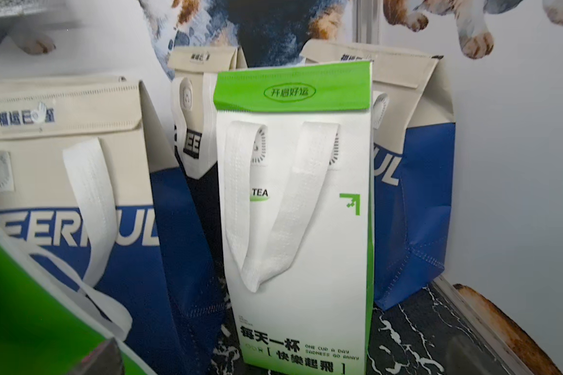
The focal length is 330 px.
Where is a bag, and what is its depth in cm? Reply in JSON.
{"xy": [414, 136], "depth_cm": 31.8}
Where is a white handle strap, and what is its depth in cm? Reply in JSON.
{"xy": [268, 264], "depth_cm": 25.7}
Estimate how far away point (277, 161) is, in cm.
24.5
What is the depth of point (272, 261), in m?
0.256
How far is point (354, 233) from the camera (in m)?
0.245
